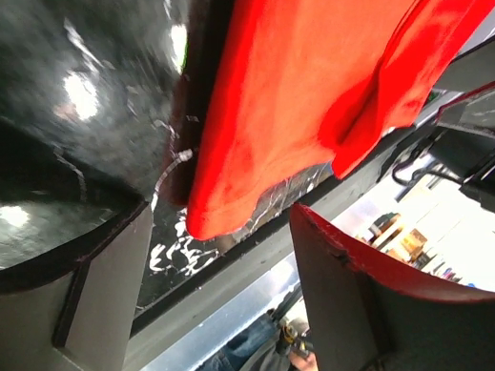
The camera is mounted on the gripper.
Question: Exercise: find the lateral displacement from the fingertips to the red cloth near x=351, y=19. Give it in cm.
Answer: right: 5.0 centimeters

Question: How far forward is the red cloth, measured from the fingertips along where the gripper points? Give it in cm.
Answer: about 4.8 centimeters

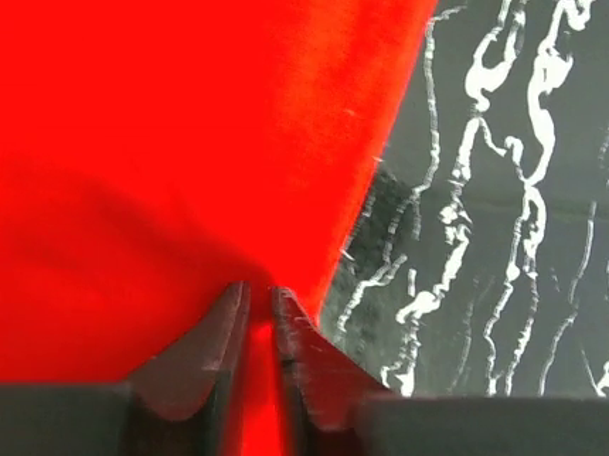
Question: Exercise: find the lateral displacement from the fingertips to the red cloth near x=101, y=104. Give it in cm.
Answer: left: 3.7 centimeters

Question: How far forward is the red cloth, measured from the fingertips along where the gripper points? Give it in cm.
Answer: about 2.4 centimeters

